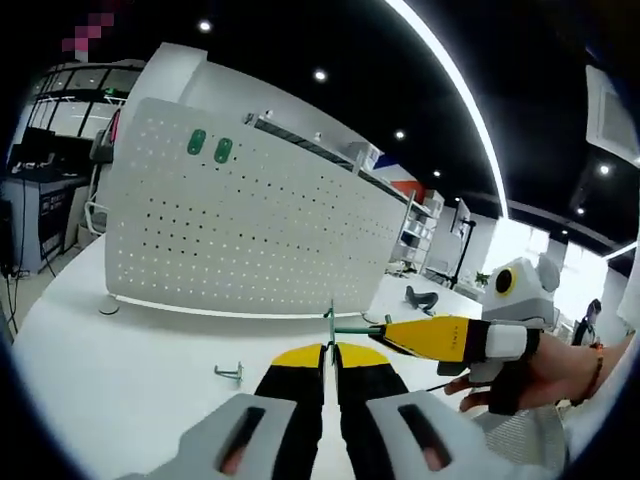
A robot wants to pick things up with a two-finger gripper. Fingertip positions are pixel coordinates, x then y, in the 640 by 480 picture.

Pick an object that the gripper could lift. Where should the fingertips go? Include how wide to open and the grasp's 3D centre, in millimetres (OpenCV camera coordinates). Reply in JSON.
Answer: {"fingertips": [[224, 373], [249, 378]], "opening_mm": 39, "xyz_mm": [-130, 194, 248]}

